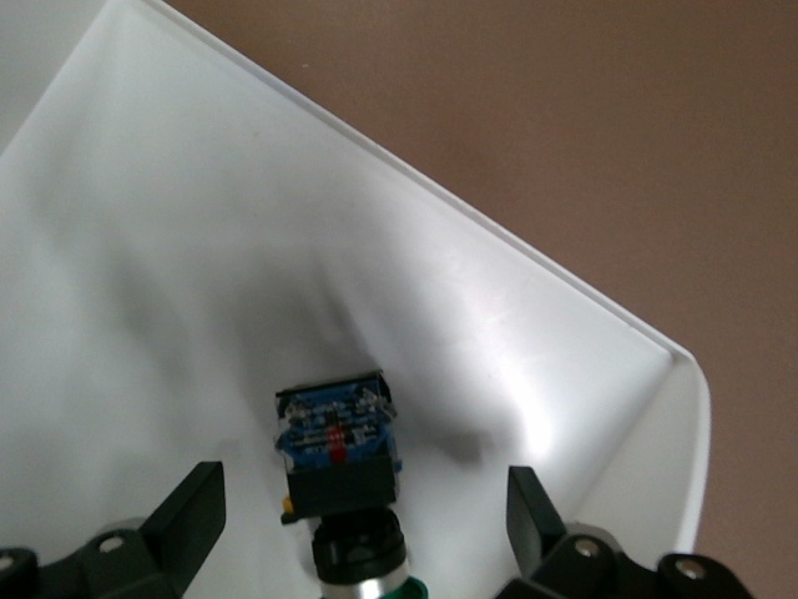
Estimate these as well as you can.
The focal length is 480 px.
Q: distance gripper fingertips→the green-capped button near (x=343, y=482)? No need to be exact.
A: 2 centimeters.
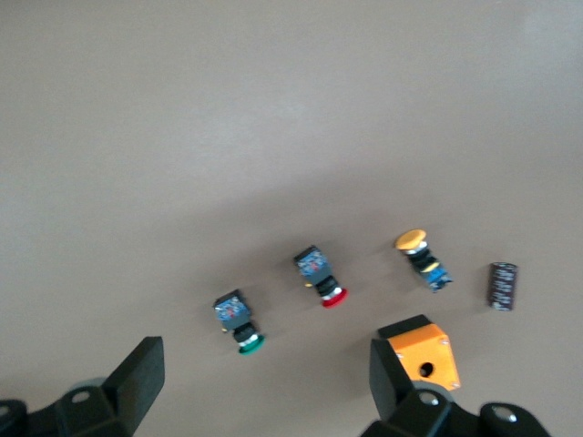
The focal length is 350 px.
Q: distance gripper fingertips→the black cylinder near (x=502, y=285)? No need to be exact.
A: 43 centimeters.
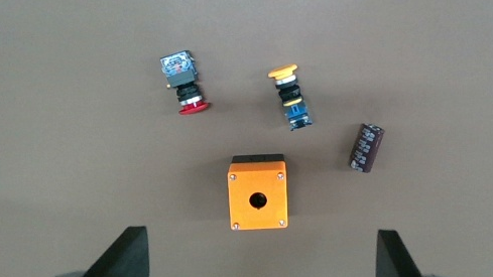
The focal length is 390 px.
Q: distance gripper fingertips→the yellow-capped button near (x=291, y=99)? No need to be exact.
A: 34 centimeters.
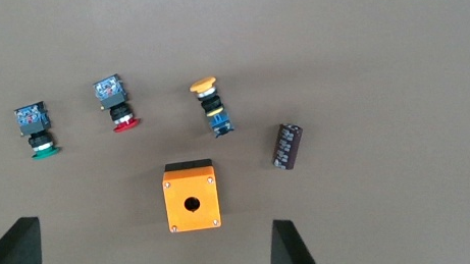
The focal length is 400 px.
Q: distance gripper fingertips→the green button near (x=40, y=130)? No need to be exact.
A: 44 centimeters.
